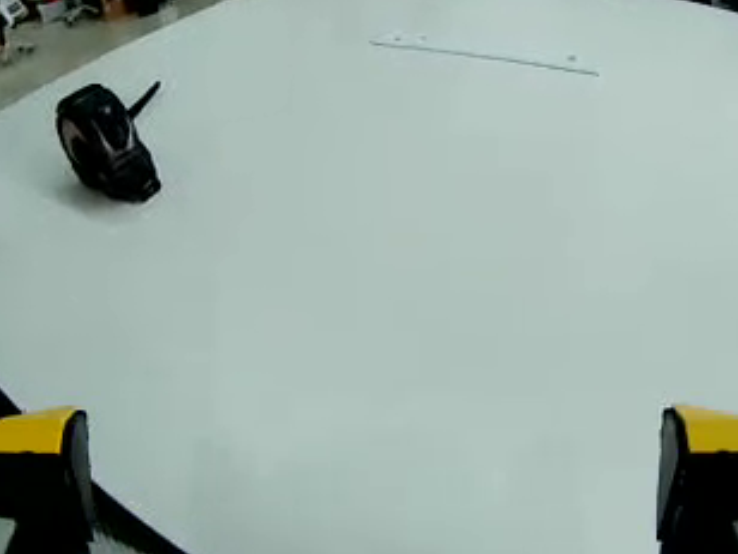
Input: How long would a straight line from the spot at (125,442) to the tape measure at (111,145) be?
A: 23.6 centimetres
B: 33.6 centimetres
Output: A
Input: The tape measure at (111,145) and the spot at (144,77): which is further from the camera?
A: the tape measure at (111,145)
B: the spot at (144,77)
Output: B
Input: What's the spatial distance between the spot at (228,468) and the spot at (283,231)?
A: 8.2 centimetres
B: 17.5 centimetres
C: 80.7 centimetres
D: 37.6 centimetres
Output: B
Input: What's the distance to the spot at (300,202) from the camera position?
A: 12.7 centimetres
B: 36.6 centimetres
C: 21.6 centimetres
D: 7.5 centimetres
Output: B
Input: How far is the spot at (125,442) from where the picture was taken?
A: 22.5 centimetres
B: 14.7 centimetres
C: 34.6 centimetres
Output: A
Input: Depth to the spot at (37,262), please.
A: 18.1 centimetres
B: 32.6 centimetres
Output: B
